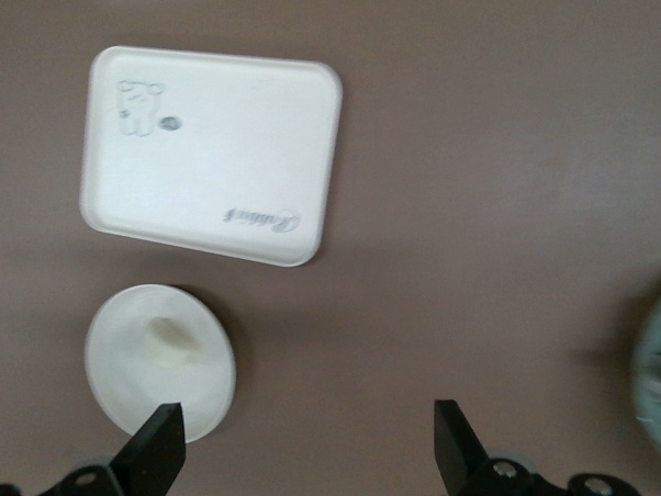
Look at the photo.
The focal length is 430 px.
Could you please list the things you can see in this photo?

A white rectangular tray with rounded corners, a round white dish, part of a pale teal object at the right edge, and two black gripper fingers on a brown surface.

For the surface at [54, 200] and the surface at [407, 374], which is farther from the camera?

surface at [54, 200]

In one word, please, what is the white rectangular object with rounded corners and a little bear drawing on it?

Tray

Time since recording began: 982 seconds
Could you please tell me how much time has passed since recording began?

982 seconds

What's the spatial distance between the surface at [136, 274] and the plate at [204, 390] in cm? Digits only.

16.7

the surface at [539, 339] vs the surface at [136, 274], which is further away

surface at [136, 274]

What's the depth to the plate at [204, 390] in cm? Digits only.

50.9

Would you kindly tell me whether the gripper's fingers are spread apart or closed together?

The gripper's fingers are spread apart.

